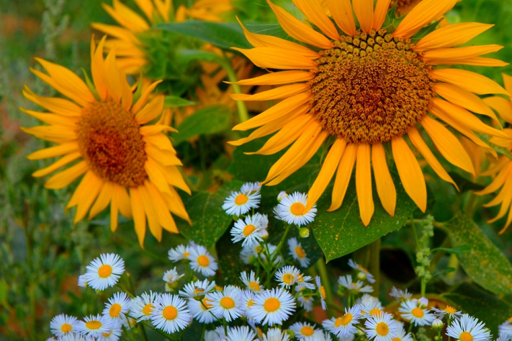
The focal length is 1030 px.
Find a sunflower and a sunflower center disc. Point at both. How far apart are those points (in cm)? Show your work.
Sunflower: pixel (367, 89), depth ≈ 54.4 cm
Sunflower center disc: pixel (370, 89), depth ≈ 54.4 cm
Difference in the image plane ≈ 0.1 cm
Depth difference = 54.4 - 54.4 = 0.0 cm
Total distance = √(difference in the image plane² + depth difference²) = √(0.1² + 0.0²) = 0.1 cm
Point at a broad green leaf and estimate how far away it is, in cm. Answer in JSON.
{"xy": [349, 223], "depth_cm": 55.1}
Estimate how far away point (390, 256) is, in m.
0.684
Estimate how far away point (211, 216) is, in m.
0.590
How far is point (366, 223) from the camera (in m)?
0.542
